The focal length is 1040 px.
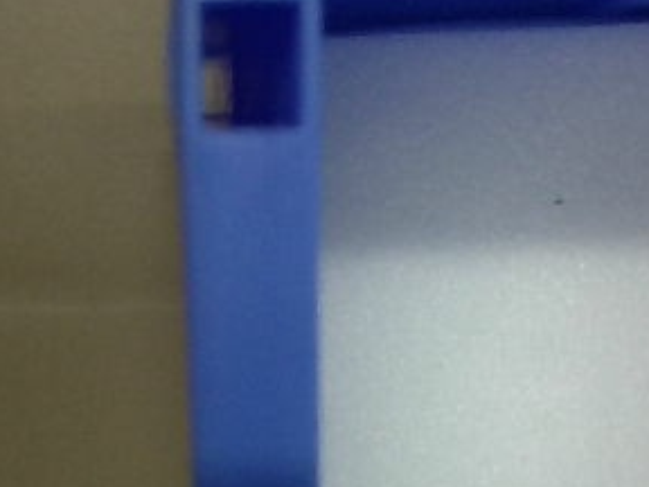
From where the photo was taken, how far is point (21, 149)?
0.23 metres

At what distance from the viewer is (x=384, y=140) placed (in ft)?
0.74

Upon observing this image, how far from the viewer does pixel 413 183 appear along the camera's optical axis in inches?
8.97

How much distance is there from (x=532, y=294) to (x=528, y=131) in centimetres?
3.5

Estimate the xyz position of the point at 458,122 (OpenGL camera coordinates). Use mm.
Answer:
(28, 25, -228)

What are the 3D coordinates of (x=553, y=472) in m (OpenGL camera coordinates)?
(0.051, -0.051, -0.236)

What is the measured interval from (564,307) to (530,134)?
0.125 ft

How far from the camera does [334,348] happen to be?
0.23 metres

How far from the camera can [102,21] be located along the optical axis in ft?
0.75

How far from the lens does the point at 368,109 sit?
22.6 cm

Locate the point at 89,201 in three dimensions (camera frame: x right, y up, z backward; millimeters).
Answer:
(-52, 9, -230)

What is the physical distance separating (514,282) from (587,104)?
1.57 inches

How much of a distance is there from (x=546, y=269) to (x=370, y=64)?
58 millimetres

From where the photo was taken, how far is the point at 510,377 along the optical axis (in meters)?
0.23

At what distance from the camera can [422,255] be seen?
22.9 centimetres

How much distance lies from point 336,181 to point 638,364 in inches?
3.07

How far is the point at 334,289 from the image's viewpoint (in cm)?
22.8
